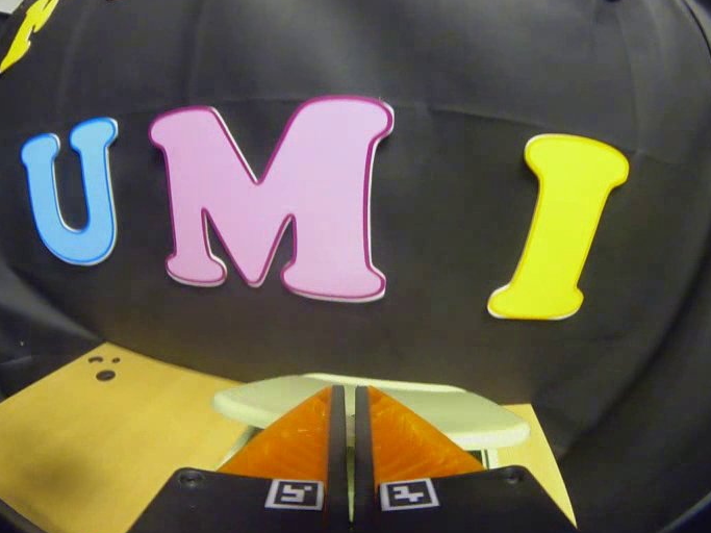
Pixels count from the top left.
[INFO] the spot at pixel (429, 147) vs the spot at pixel (590, 354) farther: The spot at pixel (590, 354).
[INFO] direct distance the spot at pixel (374, 496)–the spot at pixel (138, 223): 54.5 centimetres.
[INFO] the spot at pixel (452, 341) z distance from camera: 48.7 centimetres.
[INFO] the spot at pixel (590, 354) → the spot at pixel (457, 130) length: 48.6 centimetres.
[INFO] camera range to the spot at pixel (374, 496): 6.7 centimetres.
